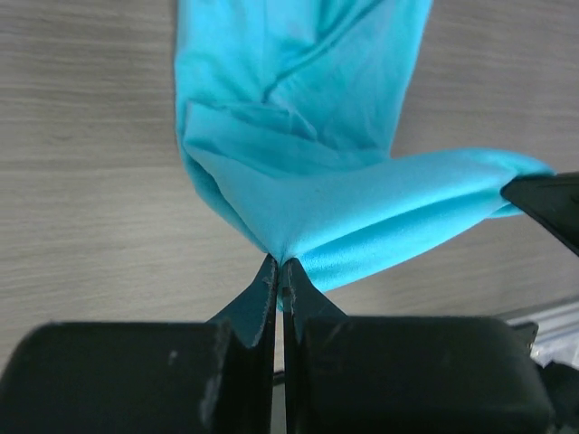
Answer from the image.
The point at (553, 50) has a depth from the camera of 393 millimetres.
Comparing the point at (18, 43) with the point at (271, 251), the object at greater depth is the point at (18, 43).
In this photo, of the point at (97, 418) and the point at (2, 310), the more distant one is the point at (2, 310).
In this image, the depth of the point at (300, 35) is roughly 277 millimetres.
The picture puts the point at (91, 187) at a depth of 259 millimetres.
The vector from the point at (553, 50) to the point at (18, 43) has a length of 501 millimetres.
